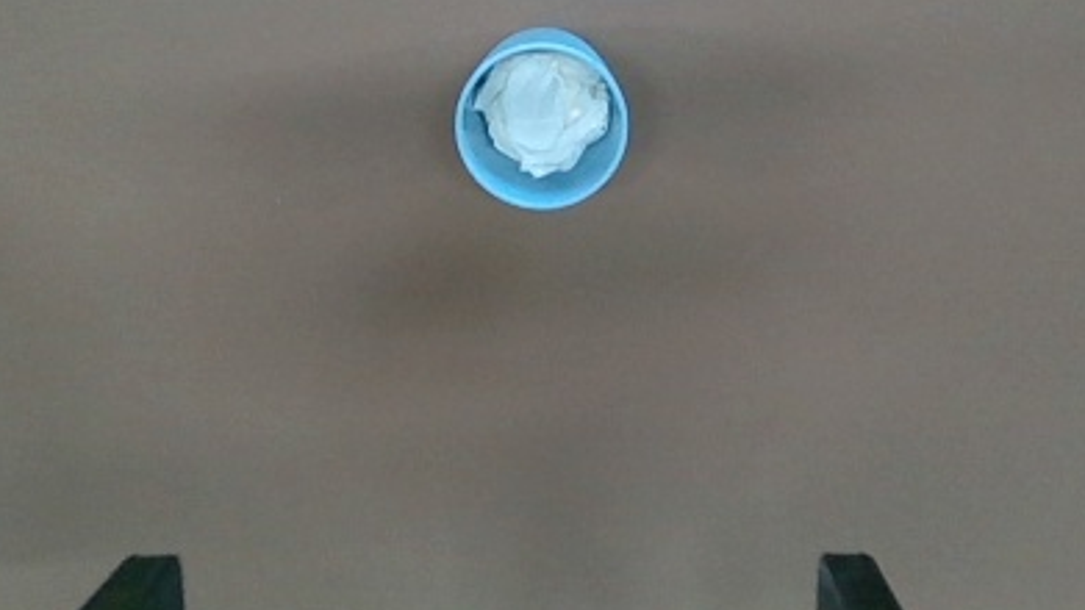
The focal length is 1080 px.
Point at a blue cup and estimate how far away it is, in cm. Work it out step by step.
Pixel: (498, 173)
Edge pixels: (481, 184), (603, 62)
Size in the image = √((603 - 481)² + (184 - 62)²) = 173 px
Real size ≈ 8.8 cm
Depth = focal length × real size / size in the image = 1080 × 8.8 / 173 = 54.9 cm
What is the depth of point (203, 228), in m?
0.612
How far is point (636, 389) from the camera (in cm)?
65.0
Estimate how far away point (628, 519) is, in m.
0.678
